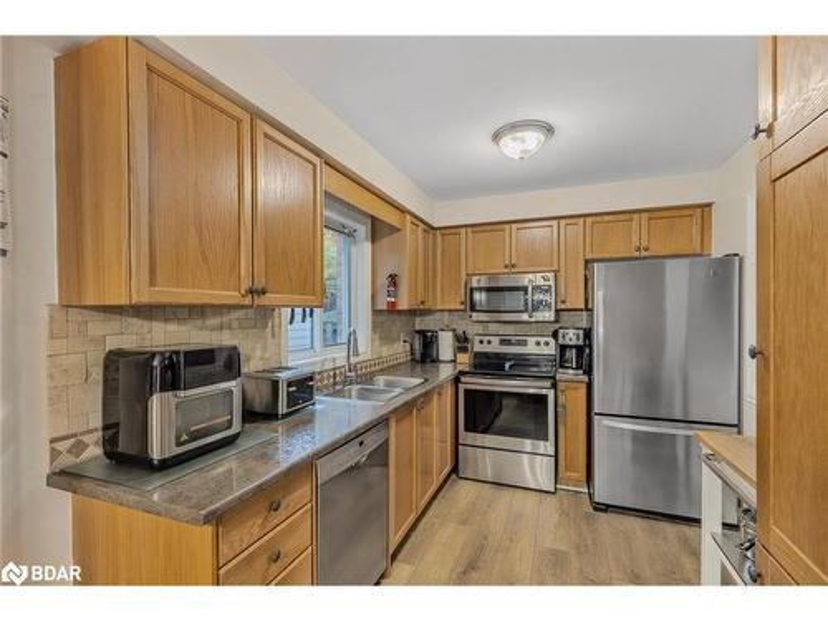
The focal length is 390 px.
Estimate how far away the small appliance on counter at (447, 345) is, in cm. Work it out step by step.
Endpoints: (446, 328), (446, 362)
Actual span ~ 30.9 cm
Span in pixels = 362 - 328 = 34 px
Distance from the camera = focal length * actual span / span in pixels = 390 * 30.9 / 34 = 354.4 cm
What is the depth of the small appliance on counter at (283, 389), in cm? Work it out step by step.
Endpoints: (242, 392), (315, 392)
Actual span ~ 32.0 cm
Span in pixels = 315 - 242 = 73 px
Distance from the camera = focal length * actual span / span in pixels = 390 * 32.0 / 73 = 171.0 cm
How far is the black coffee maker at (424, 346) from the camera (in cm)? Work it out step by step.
Endpoints: (424, 329), (424, 363)
Actual span ~ 31.3 cm
Span in pixels = 363 - 329 = 34 px
Distance from the camera = focal length * actual span / span in pixels = 390 * 31.3 / 34 = 359.0 cm
